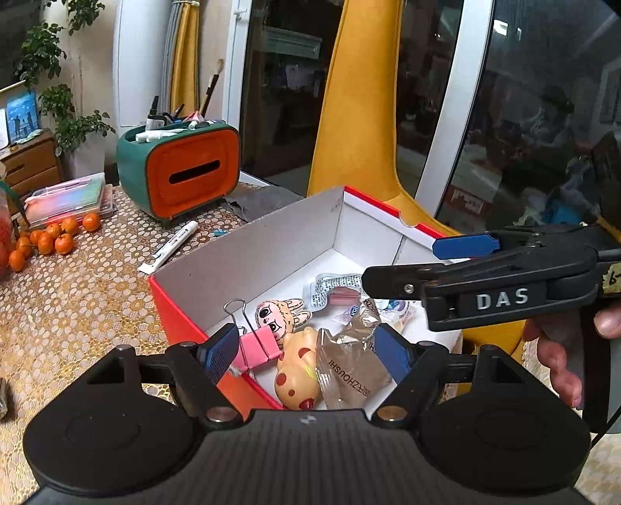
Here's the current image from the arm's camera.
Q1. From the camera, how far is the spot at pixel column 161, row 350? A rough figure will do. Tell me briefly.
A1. The depth is 0.27 m.

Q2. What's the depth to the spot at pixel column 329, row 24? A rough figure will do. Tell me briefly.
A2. Approximately 1.58 m.

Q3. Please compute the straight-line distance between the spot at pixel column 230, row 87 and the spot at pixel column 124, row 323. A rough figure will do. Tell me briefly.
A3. Approximately 1.41 m.

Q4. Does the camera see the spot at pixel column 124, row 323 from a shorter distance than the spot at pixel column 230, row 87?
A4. yes

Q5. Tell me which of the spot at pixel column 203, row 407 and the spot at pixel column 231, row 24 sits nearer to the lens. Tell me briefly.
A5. It's the spot at pixel column 203, row 407.

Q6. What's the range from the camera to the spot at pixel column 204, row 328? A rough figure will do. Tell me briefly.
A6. I'd say 0.29 m.

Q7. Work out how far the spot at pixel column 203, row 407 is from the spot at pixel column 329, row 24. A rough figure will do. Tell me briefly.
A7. Just about 2.29 m.

